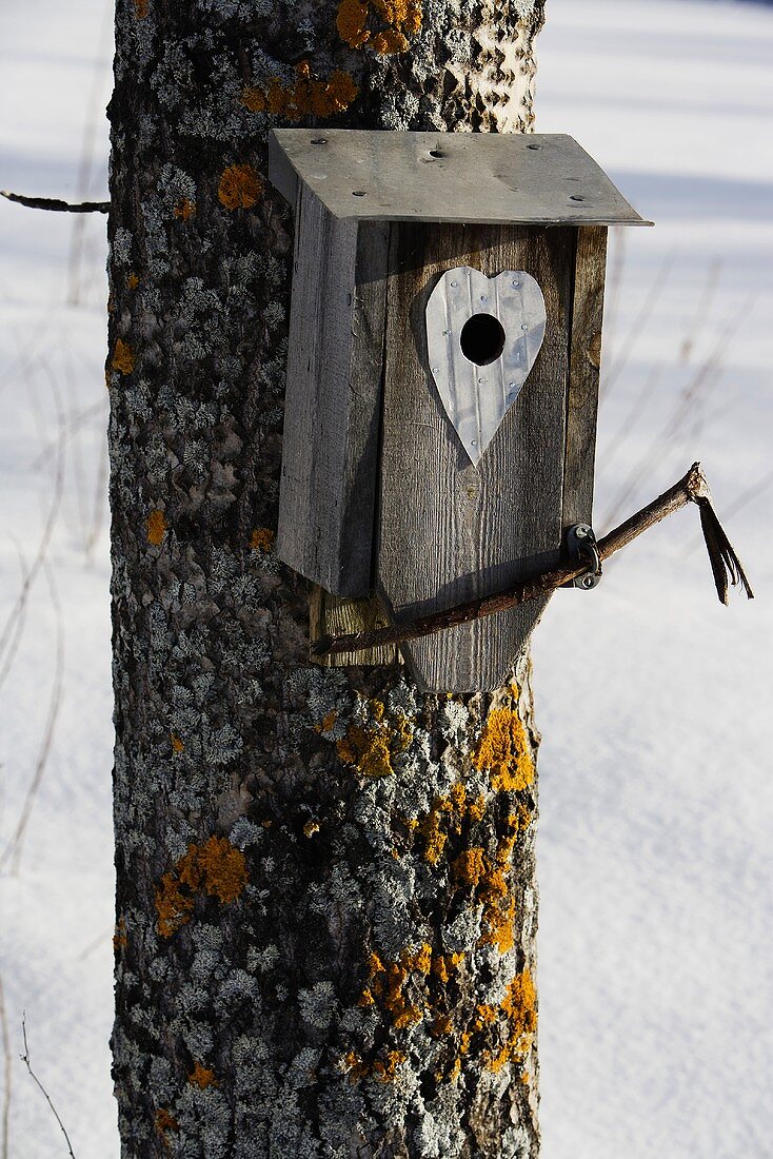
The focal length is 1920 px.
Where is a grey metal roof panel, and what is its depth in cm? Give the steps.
Pixel: (447, 177)
Edges: (269, 160), (652, 222)
Size in pixels = √((652 − 269)² + (222 − 160)²) = 388 px
Physical size ≈ 26.2 cm
Depth = focal length × physical size / size in pixels = 1920 × 26.2 / 388 = 129.6 cm
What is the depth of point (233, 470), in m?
1.416
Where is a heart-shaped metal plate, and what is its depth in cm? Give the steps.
Pixel: (482, 347)
Edges: (473, 465), (492, 279)
Size in pixels = √((492 − 473)² + (465 − 279)²) = 187 px
Physical size ≈ 12.9 cm
Depth = focal length × physical size / size in pixels = 1920 × 12.9 / 187 = 132.4 cm
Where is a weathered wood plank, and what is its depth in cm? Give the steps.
Pixel: (436, 472)
Edges: (460, 687), (477, 229)
Size in pixels = √((477 − 460)² + (687 − 229)²) = 458 px
Physical size ≈ 32.3 cm
Depth = focal length × physical size / size in pixels = 1920 × 32.3 / 458 = 135.4 cm
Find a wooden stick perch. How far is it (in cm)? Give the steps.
Pixel: (569, 574)
Edges: (315, 653), (718, 522)
Size in pixels = √((718 − 315)² + (653 − 522)²) = 424 px
Physical size ≈ 30.6 cm
Depth = focal length × physical size / size in pixels = 1920 × 30.6 / 424 = 138.6 cm
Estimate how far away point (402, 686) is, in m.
1.429
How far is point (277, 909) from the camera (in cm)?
144.1
